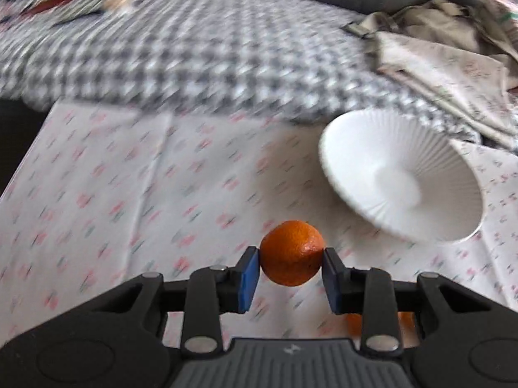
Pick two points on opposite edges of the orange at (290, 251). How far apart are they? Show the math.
Physical size ~ 3.2 cm
Opposite edges: (283, 285), (298, 220)
Apparent size = sqrt((298 - 283)**2 + (285 - 220)**2) = 67 px
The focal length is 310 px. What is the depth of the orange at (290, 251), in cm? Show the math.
Depth = focal length * physical size / apparent size = 310 * 3.2 / 67 = 14.8 cm
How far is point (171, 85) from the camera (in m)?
0.370
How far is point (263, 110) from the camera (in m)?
0.396
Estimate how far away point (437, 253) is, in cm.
31.3
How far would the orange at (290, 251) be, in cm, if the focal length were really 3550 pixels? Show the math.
Depth = focal length * physical size / apparent size = 3550 * 3.2 / 67 = 169.6 cm
